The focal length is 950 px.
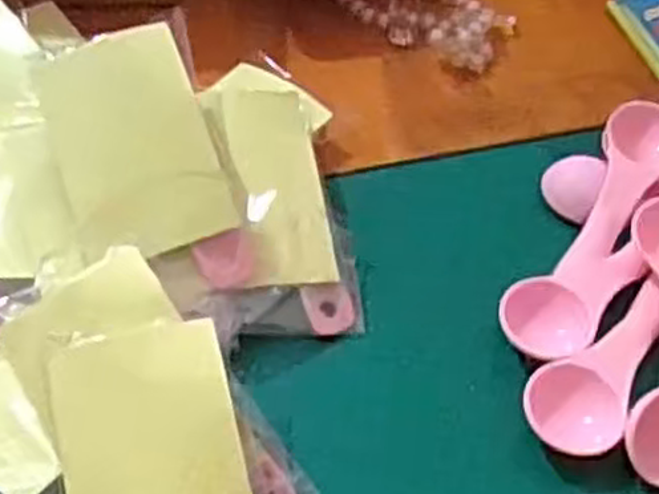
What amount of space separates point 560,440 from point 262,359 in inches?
4.52

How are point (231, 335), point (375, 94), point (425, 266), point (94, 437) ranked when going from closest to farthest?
point (94, 437)
point (231, 335)
point (425, 266)
point (375, 94)

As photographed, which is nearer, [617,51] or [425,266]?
[425,266]

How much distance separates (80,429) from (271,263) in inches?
3.87

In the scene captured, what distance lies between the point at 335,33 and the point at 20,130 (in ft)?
0.586

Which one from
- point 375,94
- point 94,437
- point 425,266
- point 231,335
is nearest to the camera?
point 94,437

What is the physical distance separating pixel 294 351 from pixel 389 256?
0.063 m

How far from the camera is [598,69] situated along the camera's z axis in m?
0.471

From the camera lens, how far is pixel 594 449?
0.347 meters

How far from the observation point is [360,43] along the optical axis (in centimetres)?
48.4

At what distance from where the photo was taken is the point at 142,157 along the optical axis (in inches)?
14.66

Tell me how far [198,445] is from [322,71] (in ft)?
0.715

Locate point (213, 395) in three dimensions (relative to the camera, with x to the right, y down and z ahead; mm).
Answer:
(-39, 50, 323)

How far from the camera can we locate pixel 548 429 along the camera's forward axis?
352mm

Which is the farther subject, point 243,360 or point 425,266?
point 425,266

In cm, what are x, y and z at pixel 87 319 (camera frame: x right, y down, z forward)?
(-8.6, 2.6, 33.6)

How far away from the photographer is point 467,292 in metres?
0.400

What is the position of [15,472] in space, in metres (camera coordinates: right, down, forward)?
(-0.111, 0.079, 0.337)

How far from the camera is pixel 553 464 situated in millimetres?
361

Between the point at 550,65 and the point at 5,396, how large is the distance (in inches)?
11.74

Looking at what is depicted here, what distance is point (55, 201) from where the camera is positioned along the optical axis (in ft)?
1.213

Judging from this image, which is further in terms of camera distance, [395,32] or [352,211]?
[395,32]

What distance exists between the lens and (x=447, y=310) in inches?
15.57
